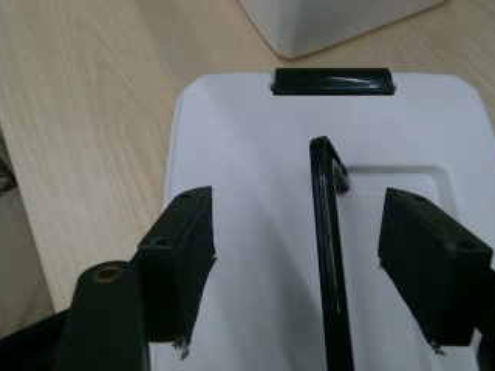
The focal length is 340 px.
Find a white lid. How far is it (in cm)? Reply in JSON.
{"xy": [246, 155], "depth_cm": 17.8}
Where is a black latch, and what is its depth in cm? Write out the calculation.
Location: (334, 81)
Edge pixels: (273, 81), (392, 81)
Span in the image = 392 - 273 = 119 px
Physical span ≈ 6.9 cm
Distance = focal length * physical span / span in the image = 340 * 6.9 / 119 = 19.7 cm
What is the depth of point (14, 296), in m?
0.253
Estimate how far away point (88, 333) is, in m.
0.053
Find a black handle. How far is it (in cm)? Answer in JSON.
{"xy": [327, 255], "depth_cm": 12.4}
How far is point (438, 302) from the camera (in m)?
0.074
